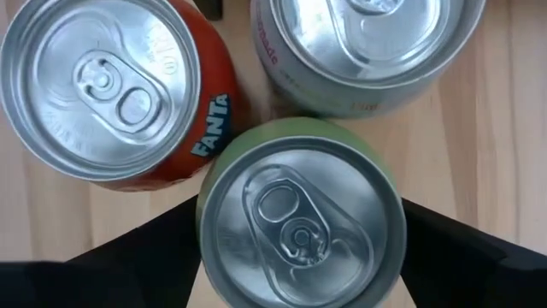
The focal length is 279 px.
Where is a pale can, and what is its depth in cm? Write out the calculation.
Pixel: (376, 51)
Endpoints: (260, 58), (451, 58)
Size in pixels = 451 - 260 = 191 px
Physical size: about 5.6 cm
Distance = focal length * physical size / size in pixels = 279 * 5.6 / 191 = 8.2 cm
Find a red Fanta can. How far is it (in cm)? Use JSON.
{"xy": [103, 86], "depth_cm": 6.8}
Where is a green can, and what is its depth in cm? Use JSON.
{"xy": [299, 214], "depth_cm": 7.7}
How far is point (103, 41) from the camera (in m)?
0.069
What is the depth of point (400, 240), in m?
0.080
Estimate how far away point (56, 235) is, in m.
0.195
